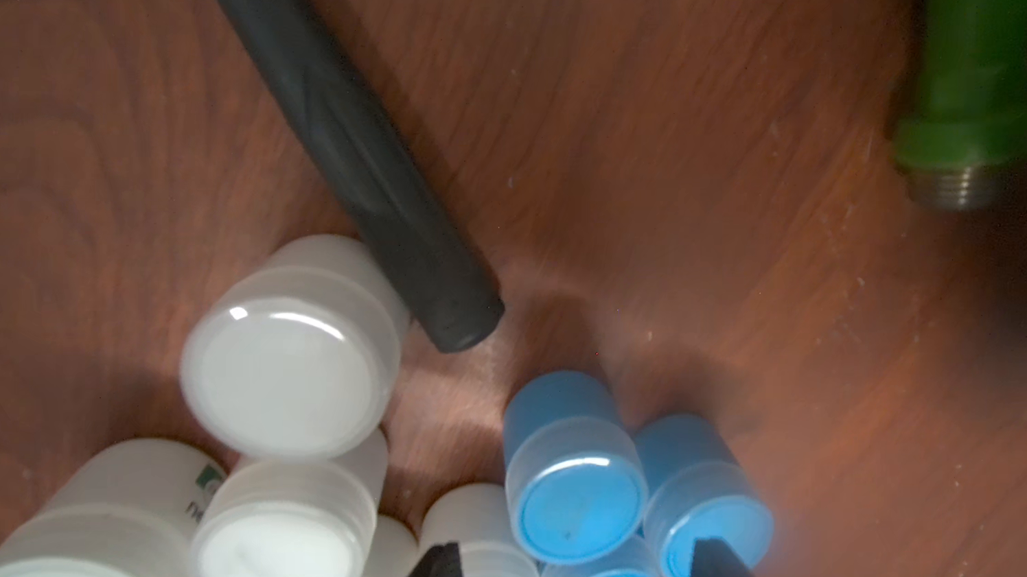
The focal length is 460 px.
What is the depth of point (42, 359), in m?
0.105
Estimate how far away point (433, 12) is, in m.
0.094
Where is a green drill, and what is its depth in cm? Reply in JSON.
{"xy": [965, 14], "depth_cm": 9.7}
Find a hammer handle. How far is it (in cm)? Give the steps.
Pixel: (346, 106)
Opposite edges: (289, 124), (363, 76)
Span in pixels = √((363 − 289)² + (124 − 76)²) = 88 px
Real span ≈ 1.6 cm
Distance from the camera = focal length × real span ÷ span in pixels = 460 × 1.6 ÷ 88 = 8.4 cm
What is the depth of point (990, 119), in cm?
10.1
